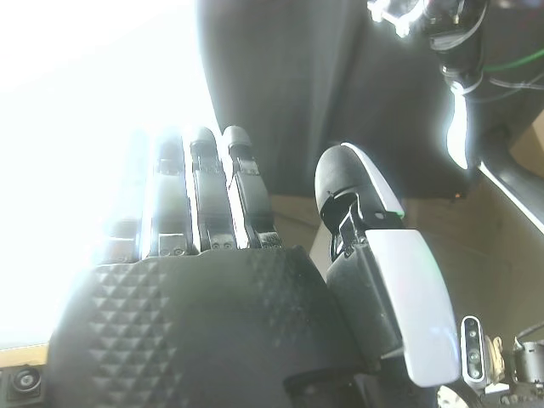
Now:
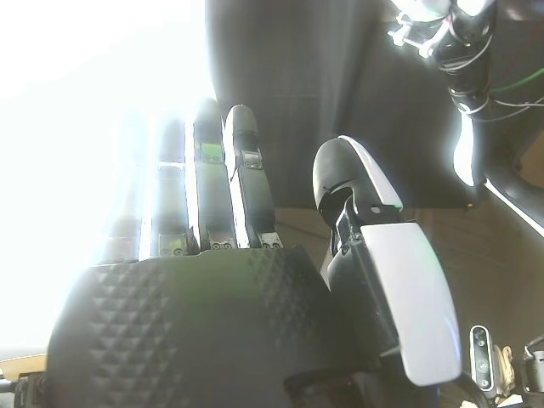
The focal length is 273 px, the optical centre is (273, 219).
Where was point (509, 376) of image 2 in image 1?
[499, 367]
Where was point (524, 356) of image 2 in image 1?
[513, 347]
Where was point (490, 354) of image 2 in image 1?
[481, 345]
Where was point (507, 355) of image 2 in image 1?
[497, 346]
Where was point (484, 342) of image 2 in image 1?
[475, 333]
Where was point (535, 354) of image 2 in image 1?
[525, 344]
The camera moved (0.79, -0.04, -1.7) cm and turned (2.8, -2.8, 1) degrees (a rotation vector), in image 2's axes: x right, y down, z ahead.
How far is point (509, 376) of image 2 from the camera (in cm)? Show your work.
Same point in image 1: (499, 367)
Lens distortion: too large to triangulate
Depth by eye: about 28.0 cm
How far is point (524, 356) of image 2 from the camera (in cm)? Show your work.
Same point in image 1: (513, 347)
Lens distortion: too large to triangulate
Depth by eye: about 29.7 cm
